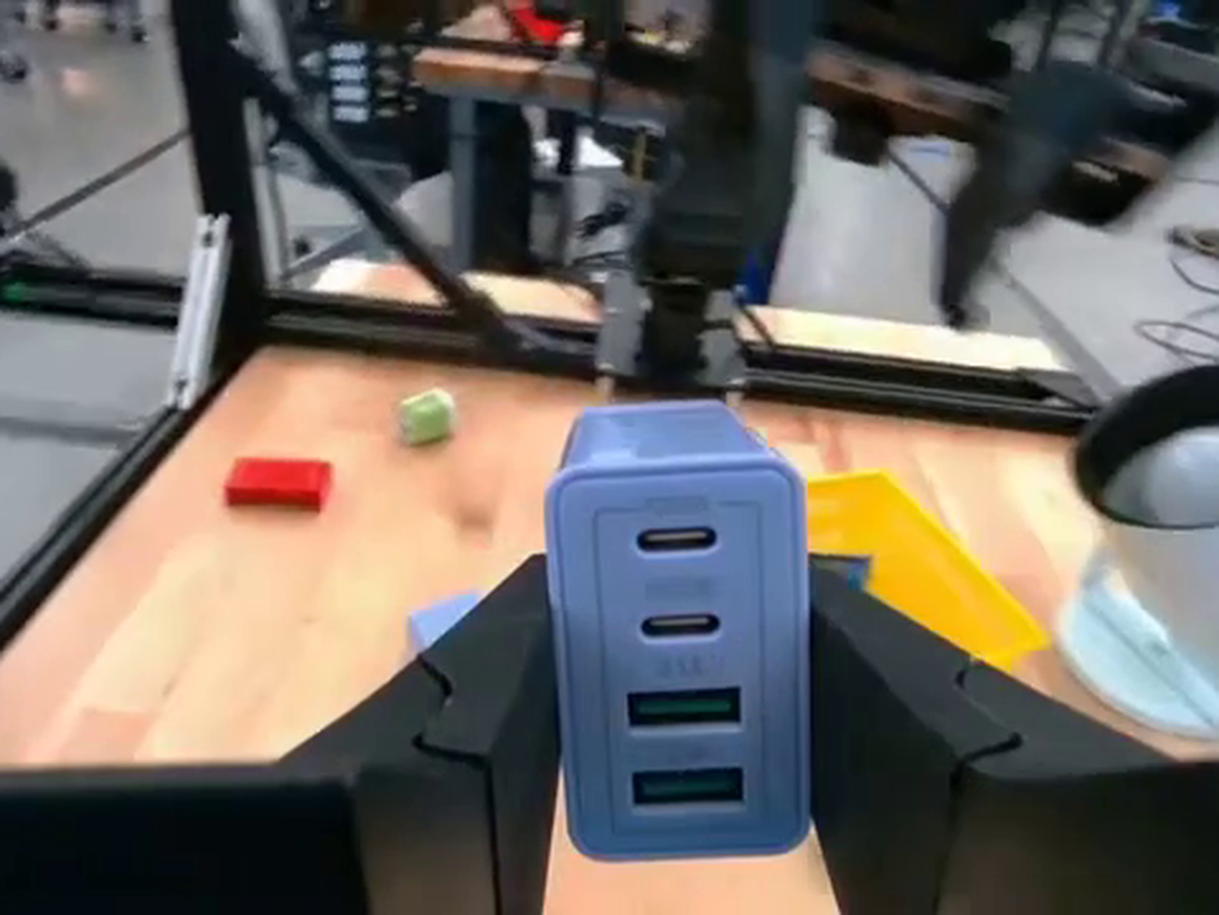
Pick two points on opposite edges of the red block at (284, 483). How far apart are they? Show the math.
Physical size ~ 6.2 cm
Edges: (229, 480), (328, 486)
Size in the image = sqrt((328 - 229)**2 + (486 - 480)**2) = 99 px
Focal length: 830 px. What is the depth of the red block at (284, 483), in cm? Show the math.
Depth = focal length * physical size / size in the image = 830 * 6.2 / 99 = 52.0 cm
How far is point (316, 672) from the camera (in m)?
0.43
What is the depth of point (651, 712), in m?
0.09
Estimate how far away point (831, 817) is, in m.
0.09
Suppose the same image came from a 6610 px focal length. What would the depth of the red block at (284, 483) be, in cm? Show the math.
Depth = focal length * physical size / size in the image = 6610 * 6.2 / 99 = 414.0 cm
